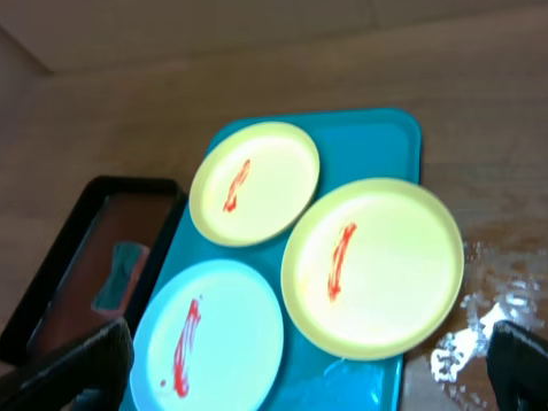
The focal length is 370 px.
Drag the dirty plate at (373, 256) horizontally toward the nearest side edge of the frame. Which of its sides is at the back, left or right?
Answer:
left
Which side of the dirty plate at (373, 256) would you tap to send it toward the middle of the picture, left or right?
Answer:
right
